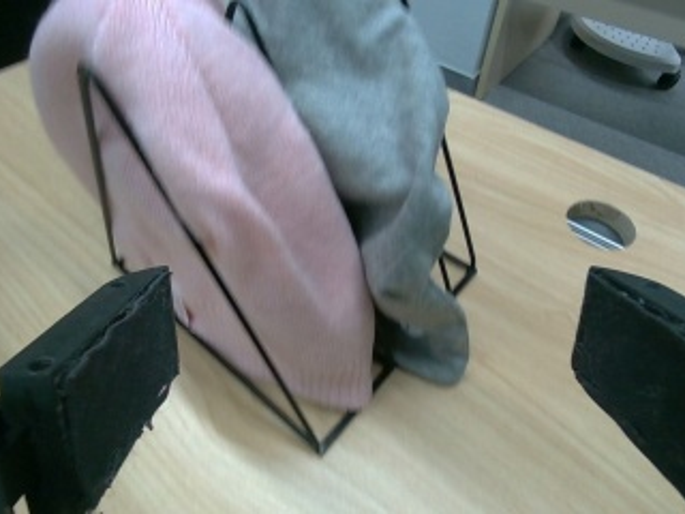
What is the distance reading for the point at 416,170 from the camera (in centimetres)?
17.8

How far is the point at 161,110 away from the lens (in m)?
0.143

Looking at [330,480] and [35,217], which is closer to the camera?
[330,480]

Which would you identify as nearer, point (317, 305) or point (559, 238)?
point (317, 305)

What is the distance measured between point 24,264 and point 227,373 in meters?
0.173

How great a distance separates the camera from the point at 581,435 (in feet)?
0.823

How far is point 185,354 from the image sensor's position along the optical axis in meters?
0.276

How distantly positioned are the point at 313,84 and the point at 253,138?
46 millimetres

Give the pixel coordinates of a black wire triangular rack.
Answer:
(313, 440)

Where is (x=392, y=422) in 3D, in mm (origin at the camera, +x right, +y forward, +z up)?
(27, 253, -90)

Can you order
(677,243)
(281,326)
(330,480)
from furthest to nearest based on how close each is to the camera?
(677,243), (330,480), (281,326)

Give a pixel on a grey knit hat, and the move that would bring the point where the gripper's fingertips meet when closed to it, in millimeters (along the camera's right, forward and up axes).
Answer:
(364, 118), offset (2, 73, 61)

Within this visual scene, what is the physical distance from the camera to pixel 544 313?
0.980 ft

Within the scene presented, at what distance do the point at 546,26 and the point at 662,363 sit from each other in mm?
1903

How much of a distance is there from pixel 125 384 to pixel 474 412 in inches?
8.80

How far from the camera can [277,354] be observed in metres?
0.221

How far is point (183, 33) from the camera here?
0.484ft

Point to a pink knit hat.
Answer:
(225,215)

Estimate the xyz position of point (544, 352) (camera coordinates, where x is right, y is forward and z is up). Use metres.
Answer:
(0.122, 0.282, -0.058)

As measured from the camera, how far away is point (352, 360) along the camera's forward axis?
0.739 feet
